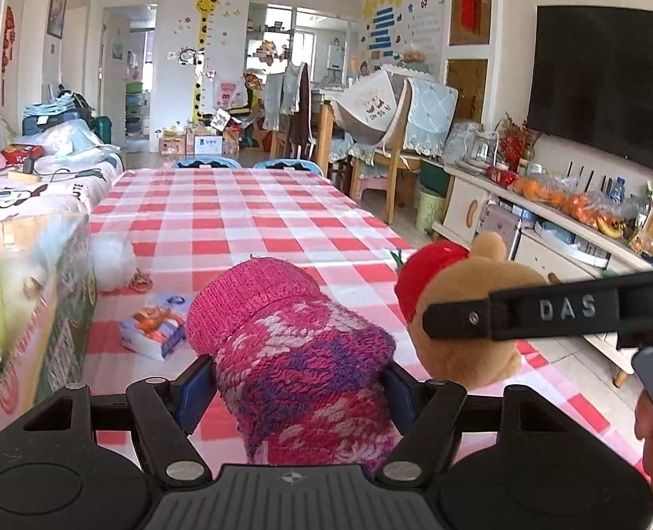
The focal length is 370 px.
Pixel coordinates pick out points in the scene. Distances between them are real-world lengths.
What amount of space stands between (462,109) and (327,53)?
339.4 centimetres

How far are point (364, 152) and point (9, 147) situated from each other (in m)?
1.942

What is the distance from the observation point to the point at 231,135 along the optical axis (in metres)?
3.708

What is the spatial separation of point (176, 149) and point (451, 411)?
403.8cm

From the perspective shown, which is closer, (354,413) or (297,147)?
(354,413)

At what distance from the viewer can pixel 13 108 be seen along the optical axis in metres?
1.695

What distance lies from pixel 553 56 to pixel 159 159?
3530 millimetres

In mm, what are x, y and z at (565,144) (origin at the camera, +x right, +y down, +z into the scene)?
(1143, -580, 1455)

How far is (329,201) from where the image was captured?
703mm

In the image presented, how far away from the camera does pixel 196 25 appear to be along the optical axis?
3.215 metres

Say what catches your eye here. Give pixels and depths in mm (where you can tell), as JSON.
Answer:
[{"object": "bear", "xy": [472, 361]}, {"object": "TV cabinet", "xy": [565, 217]}, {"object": "open cardboard box", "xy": [33, 306]}, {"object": "white fluffy ball", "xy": [109, 259]}, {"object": "tissue pack", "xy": [154, 329], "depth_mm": 254}, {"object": "checkered table", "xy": [236, 217], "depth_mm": 550}]

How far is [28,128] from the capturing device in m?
1.250

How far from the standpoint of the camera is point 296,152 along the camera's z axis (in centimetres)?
236.9

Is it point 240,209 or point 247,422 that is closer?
point 247,422

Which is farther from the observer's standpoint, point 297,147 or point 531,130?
point 297,147

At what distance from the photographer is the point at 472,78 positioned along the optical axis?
1.925 m

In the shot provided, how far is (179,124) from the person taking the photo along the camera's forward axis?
356.8cm

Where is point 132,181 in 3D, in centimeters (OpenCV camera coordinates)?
(-41.7, -18.5, 72.2)
